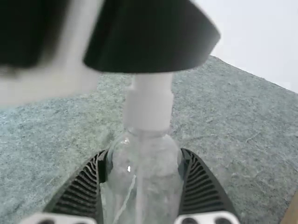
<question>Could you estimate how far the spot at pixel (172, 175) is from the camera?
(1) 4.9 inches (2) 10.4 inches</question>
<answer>1</answer>
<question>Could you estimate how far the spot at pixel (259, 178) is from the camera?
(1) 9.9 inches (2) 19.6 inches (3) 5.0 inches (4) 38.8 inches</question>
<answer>1</answer>
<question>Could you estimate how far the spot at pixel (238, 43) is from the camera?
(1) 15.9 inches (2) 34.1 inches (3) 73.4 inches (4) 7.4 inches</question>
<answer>1</answer>
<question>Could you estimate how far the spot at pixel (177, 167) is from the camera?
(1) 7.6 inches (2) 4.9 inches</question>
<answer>2</answer>
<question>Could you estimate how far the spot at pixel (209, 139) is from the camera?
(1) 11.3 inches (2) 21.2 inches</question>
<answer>1</answer>
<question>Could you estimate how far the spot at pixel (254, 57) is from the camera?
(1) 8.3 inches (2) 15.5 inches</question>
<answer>2</answer>
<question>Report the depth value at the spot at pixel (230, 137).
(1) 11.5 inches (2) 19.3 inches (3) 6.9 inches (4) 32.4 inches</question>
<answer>1</answer>
